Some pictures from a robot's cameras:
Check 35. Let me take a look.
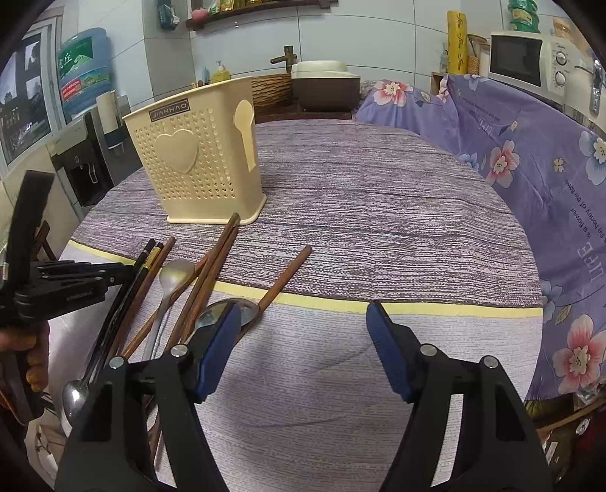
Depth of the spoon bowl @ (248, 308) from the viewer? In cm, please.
16.8 cm
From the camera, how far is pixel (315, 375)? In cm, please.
13.4 cm
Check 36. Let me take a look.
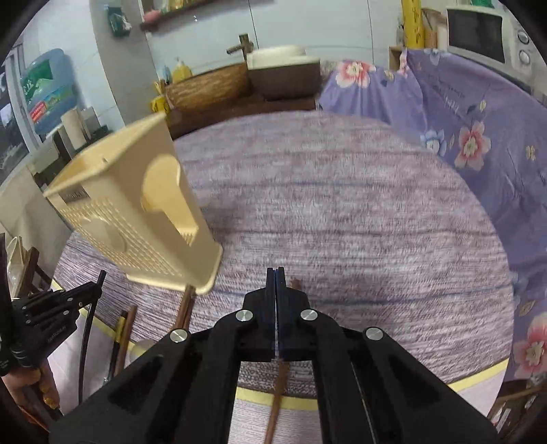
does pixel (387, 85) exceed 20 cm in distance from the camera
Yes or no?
yes
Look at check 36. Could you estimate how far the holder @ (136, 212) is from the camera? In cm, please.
10.8 cm
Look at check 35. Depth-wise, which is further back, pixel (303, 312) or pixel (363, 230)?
pixel (363, 230)
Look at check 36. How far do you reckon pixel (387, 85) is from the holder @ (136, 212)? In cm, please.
73.1 cm
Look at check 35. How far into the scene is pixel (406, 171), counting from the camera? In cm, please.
32.9 cm
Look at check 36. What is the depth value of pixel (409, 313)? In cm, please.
14.1 cm
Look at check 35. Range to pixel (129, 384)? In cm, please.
5.1 cm
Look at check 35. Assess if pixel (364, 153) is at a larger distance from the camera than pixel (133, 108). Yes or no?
no
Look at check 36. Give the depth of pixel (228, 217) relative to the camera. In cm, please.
26.0 cm
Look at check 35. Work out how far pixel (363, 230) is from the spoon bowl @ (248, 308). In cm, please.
13.7 cm
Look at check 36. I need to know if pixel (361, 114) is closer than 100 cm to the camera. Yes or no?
yes
